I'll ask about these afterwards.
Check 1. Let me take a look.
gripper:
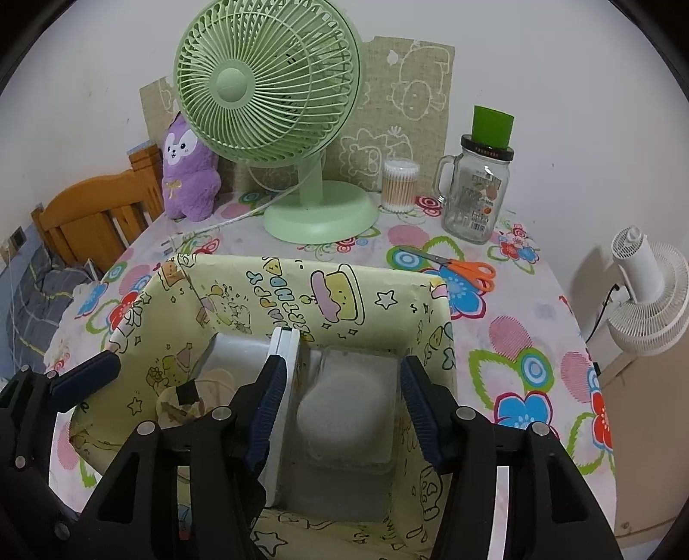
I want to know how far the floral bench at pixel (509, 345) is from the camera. About 22.3 centimeters.
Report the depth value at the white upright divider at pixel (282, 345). About 17.6 centimeters.
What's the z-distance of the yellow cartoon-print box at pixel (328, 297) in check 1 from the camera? About 16.9 centimeters.
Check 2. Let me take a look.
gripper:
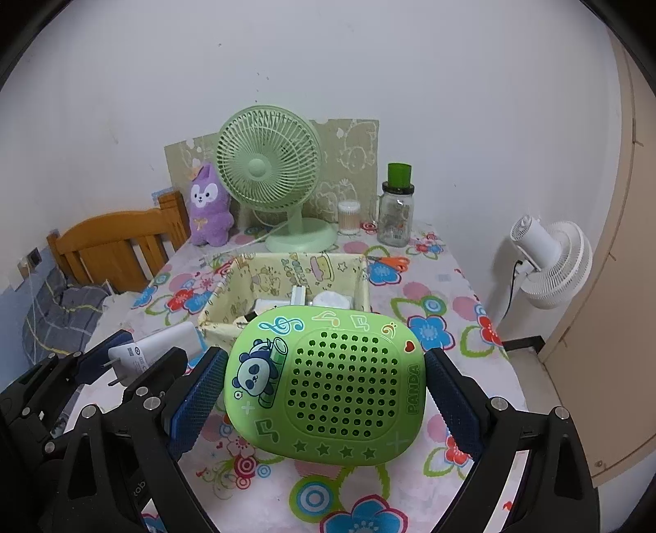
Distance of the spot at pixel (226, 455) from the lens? About 22.6 centimeters.
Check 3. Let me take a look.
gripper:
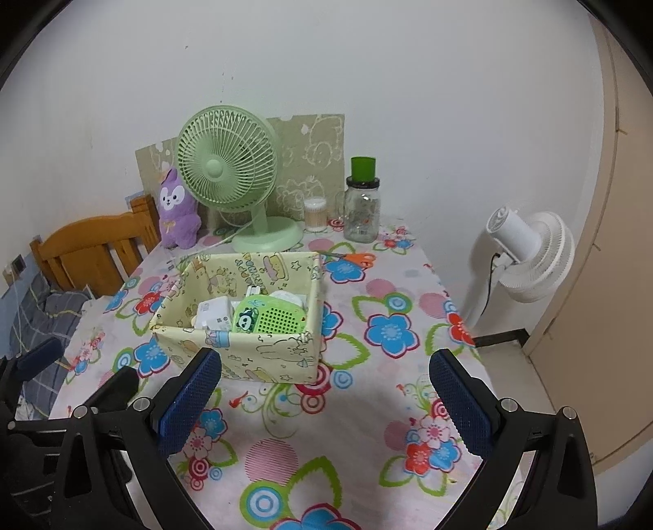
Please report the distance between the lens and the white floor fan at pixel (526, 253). About 52.3 centimeters.
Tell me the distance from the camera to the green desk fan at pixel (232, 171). About 38.3 centimeters.
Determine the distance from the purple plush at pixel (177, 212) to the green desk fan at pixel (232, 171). About 26.7 centimeters.
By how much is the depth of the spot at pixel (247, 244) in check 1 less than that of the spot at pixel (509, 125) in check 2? 12.4 centimeters.
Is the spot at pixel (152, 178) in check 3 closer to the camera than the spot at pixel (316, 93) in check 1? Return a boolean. False
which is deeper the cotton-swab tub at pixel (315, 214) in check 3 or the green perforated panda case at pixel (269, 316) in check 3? The cotton-swab tub.
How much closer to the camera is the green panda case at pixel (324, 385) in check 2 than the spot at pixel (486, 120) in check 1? 12.5 centimeters.
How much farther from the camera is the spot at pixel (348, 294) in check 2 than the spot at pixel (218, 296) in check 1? 20.8 centimeters.
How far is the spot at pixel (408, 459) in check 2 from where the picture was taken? About 21.7 centimeters.
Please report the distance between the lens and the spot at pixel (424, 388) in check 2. About 10.1 centimeters.
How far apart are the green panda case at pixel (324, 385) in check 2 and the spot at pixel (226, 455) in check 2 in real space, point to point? About 22.9 centimeters.
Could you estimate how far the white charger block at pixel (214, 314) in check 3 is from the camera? About 28.4 centimeters.
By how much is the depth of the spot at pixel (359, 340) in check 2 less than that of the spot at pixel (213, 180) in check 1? 26.9 centimeters.
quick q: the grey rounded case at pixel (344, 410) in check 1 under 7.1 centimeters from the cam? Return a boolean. False
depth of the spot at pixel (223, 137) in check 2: About 39.1 centimeters.
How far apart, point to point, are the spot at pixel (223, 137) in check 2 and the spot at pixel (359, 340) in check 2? About 45.8 centimeters.
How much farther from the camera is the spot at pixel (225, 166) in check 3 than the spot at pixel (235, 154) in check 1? 13.0 centimeters.
